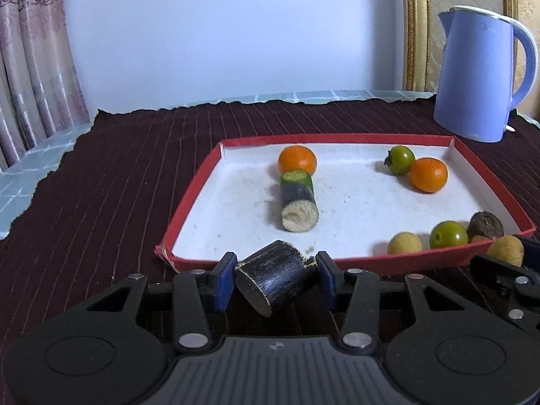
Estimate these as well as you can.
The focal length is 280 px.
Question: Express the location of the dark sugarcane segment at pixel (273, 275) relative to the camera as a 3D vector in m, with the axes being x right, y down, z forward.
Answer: (-0.001, 0.040, 0.128)

